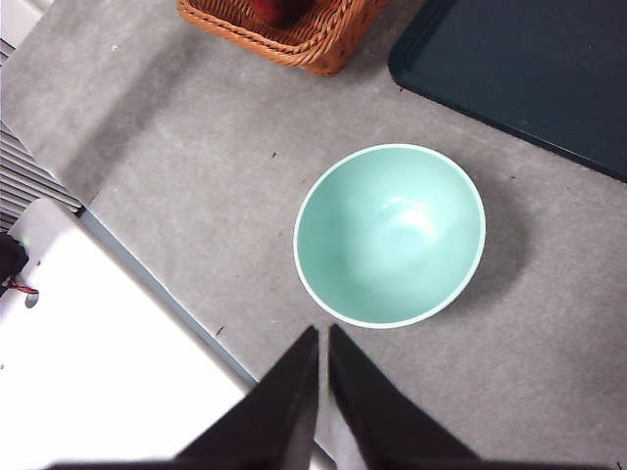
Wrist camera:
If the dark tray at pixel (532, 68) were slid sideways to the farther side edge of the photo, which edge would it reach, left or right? Left
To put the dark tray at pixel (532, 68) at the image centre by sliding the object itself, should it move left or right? Left
